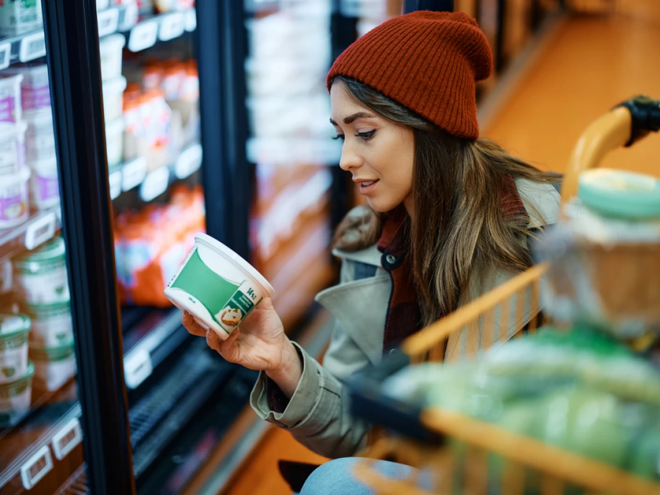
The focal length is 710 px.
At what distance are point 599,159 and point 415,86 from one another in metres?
0.42

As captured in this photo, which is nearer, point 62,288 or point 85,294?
point 85,294

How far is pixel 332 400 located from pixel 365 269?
1.08 feet

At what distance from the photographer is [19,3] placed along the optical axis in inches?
56.4

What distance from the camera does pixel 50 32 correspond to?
1224 mm

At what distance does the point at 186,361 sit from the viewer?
2.50 metres

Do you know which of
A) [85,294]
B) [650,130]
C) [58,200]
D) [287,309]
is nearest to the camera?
[650,130]

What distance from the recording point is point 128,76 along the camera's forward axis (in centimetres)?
225

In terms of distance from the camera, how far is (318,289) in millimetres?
3184

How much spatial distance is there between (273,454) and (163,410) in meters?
0.42

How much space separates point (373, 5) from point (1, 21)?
2154mm

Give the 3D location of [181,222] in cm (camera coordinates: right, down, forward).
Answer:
(-54, -9, 258)

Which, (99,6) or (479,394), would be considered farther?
(99,6)

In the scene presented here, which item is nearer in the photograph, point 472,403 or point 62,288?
point 472,403

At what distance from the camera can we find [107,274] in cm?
139

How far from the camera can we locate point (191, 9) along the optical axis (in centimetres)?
215

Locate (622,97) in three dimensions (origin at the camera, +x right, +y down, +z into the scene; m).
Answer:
(2.16, -1.11, 5.21)

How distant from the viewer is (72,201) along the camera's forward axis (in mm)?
1324

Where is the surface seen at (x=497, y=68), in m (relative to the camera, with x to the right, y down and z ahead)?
(1.34, -1.44, 5.66)

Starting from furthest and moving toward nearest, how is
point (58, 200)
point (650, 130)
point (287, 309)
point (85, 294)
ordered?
point (287, 309), point (58, 200), point (85, 294), point (650, 130)

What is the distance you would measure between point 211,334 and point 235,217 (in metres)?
1.22

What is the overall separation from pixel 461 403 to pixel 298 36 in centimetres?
273

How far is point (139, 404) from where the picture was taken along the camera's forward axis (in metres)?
2.26
